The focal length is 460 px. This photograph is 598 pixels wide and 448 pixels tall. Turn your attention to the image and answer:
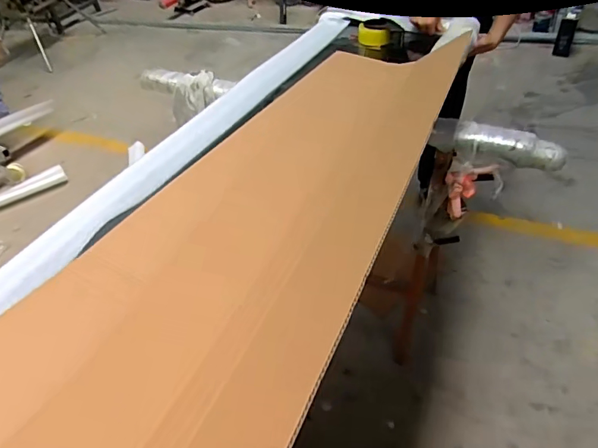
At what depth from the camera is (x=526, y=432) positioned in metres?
1.402

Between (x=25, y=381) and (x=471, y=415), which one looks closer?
(x=25, y=381)

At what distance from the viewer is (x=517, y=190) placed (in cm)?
232.7

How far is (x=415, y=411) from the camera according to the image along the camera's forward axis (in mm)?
1565

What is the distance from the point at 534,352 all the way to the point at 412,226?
76.6 centimetres

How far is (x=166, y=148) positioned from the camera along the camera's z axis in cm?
107.5

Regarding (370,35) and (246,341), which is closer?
(246,341)

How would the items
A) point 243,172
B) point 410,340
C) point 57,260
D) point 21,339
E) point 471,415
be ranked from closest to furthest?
point 21,339
point 57,260
point 243,172
point 471,415
point 410,340

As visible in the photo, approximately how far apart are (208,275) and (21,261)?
34.7 cm

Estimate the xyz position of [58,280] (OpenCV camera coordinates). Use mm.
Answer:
(-381, 90, 733)

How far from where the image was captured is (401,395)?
1607 millimetres

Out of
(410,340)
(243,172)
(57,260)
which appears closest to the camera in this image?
(57,260)

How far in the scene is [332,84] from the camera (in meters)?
1.225

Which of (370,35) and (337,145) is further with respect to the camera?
(370,35)

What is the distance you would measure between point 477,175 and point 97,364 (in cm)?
100.1

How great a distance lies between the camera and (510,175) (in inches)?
93.63

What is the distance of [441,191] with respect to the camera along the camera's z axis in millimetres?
1237

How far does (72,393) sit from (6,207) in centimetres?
222.9

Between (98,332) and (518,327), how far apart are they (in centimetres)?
150.2

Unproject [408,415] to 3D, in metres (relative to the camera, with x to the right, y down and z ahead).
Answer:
(0.373, 0.652, 1.572)

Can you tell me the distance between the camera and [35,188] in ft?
8.386

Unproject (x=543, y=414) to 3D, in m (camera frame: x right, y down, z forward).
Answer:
(0.754, 0.589, 1.429)

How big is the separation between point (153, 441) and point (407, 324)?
1.197 meters
